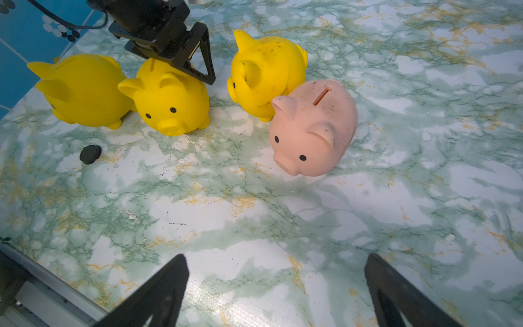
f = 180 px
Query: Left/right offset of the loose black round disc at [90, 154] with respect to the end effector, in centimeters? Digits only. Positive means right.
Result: -32.8
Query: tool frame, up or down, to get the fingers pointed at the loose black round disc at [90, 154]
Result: down
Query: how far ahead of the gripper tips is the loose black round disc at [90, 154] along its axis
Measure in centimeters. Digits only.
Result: 23.1
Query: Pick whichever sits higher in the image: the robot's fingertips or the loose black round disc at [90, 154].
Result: the loose black round disc at [90, 154]
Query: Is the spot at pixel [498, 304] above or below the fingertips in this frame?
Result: below
